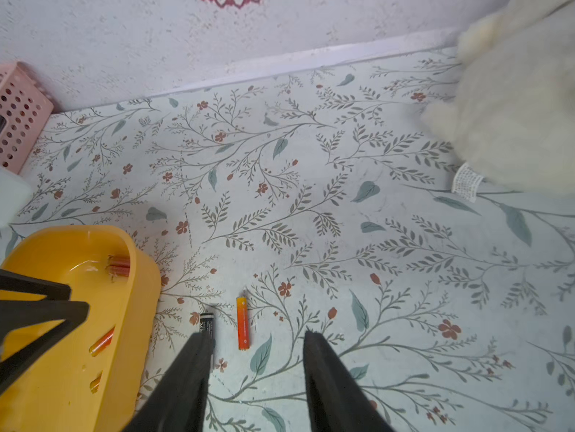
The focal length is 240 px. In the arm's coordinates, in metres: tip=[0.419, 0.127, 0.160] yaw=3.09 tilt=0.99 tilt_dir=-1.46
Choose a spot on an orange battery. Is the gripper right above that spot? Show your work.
Orange battery: at (242, 317)
Going straight down, the gripper lands at: (294, 352)
Gap right in the image ≈ -0.047 m
Gap up in the image ≈ 0.028 m
Image right, in the arm's axes = (cos(yaw), sin(yaw)) = (cos(3.09), sin(3.09)) = (-0.999, 0.052)
Image up, in the arm's axes = (-sin(yaw), cos(yaw)) = (-0.052, -0.999)
Move = gap right * image right + gap up * image up = -0.047 * (-0.999, 0.052) + 0.028 * (-0.052, -0.999) = (0.045, -0.030) m
Goal = tip + move = (0.419, 0.127) + (0.045, -0.030) = (0.464, 0.097) m
Distance to move = sqrt(0.045^2 + (-0.030)^2) = 0.054 m
Lined up (within 0.02 m)? 0.054 >= 0.02, so no
